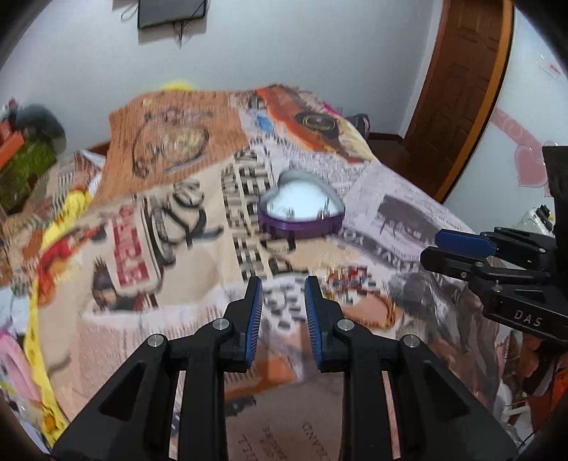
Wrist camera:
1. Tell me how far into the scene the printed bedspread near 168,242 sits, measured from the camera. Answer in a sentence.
The camera depth at the printed bedspread near 168,242 is 245 millimetres.
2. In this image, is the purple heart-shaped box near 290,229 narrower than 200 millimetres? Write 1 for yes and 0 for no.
1
